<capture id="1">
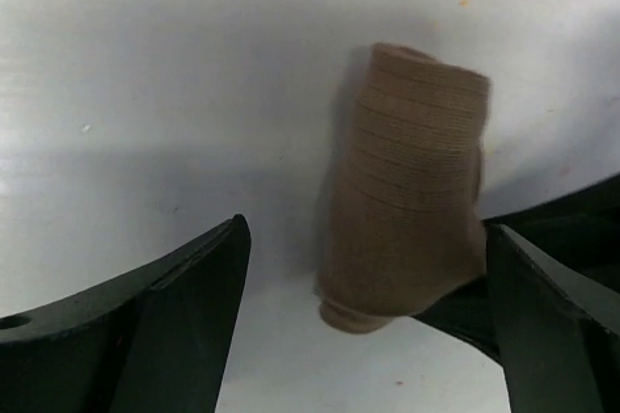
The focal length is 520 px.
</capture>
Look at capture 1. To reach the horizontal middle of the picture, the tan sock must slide left.
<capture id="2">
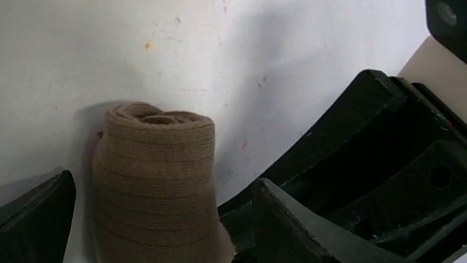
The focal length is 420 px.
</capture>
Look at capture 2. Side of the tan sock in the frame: left.
